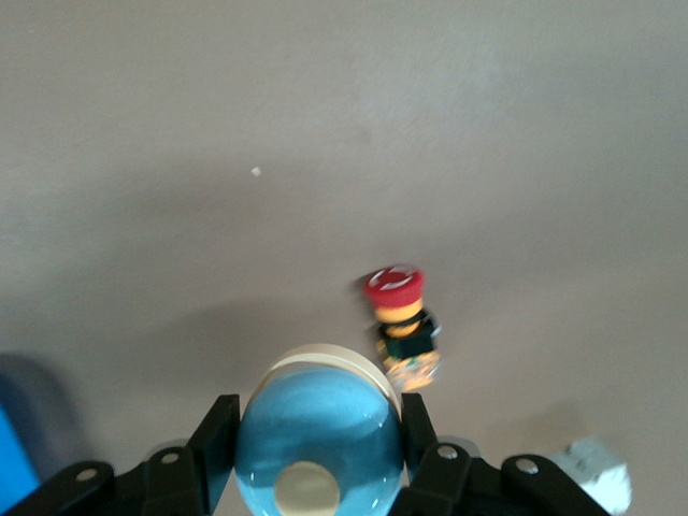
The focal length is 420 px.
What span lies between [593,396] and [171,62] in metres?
0.39

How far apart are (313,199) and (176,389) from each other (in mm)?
162

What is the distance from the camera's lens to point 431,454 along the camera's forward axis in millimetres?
112

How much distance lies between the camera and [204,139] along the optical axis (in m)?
0.25

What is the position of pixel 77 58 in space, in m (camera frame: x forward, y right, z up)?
(0.230, -0.150, 0.113)

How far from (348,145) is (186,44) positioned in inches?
4.30

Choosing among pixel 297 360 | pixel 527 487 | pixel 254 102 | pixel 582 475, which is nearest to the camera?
pixel 527 487

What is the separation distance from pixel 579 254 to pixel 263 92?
247 mm

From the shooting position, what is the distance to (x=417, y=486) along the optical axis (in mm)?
96

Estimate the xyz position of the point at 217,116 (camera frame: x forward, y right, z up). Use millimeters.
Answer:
(247, -77, 85)

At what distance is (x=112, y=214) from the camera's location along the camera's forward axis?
0.829 ft

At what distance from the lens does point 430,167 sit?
27.2 cm

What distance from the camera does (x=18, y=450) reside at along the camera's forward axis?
250 millimetres

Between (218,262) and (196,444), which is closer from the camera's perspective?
(196,444)

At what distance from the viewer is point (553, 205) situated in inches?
11.45

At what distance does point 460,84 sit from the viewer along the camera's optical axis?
262 mm

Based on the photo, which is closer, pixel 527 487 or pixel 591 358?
pixel 527 487

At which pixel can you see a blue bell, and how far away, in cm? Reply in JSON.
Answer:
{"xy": [318, 457], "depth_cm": 12.4}
